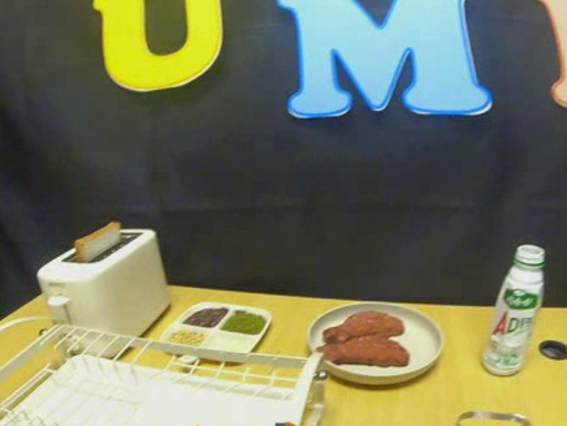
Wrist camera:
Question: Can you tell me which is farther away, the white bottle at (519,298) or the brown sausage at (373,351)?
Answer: The brown sausage.

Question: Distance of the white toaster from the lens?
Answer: 65 centimetres.

